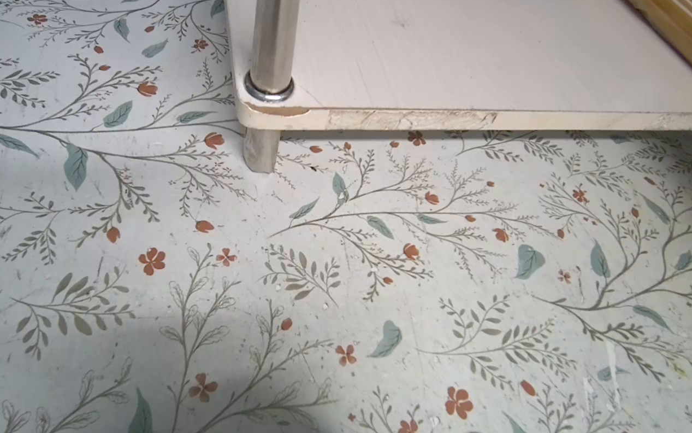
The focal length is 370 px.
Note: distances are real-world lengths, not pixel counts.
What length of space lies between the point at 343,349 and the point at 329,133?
169 millimetres

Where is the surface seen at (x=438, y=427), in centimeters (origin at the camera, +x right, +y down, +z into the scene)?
(4.9, 11.0, 21.0)

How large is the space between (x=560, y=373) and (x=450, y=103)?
17.3 centimetres

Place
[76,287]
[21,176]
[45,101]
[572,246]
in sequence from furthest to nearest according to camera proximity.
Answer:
1. [572,246]
2. [45,101]
3. [21,176]
4. [76,287]

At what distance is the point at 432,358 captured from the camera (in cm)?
23.1

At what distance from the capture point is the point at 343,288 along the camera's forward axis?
0.24 m

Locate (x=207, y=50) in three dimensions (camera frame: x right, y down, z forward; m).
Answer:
(-0.128, -0.141, 0.329)

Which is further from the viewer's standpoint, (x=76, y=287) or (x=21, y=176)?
(x=21, y=176)

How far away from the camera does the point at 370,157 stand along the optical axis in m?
0.31

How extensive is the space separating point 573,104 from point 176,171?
0.28m

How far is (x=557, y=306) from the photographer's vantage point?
28.1 cm

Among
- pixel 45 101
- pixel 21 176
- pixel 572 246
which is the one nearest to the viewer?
pixel 21 176

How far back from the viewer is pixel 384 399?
20.9cm

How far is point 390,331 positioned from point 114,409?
0.16 meters

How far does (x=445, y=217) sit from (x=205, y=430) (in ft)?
0.71

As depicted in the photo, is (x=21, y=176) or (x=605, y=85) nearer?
(x=21, y=176)

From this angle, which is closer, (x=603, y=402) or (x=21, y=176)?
(x=21, y=176)

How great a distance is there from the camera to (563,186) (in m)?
0.35

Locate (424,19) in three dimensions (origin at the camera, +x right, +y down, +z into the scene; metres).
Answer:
(0.056, -0.141, 0.314)

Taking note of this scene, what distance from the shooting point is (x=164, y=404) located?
0.17 m

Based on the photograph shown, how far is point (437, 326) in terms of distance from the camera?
24.5 cm

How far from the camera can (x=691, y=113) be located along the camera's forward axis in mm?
331

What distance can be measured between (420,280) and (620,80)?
218 mm
